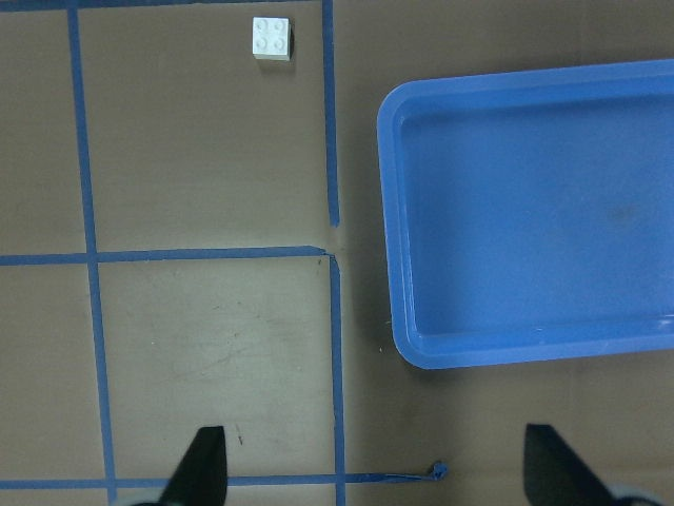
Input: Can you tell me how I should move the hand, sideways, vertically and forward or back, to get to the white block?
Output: Left 7.8 centimetres / up 22.8 centimetres / forward 31.3 centimetres.
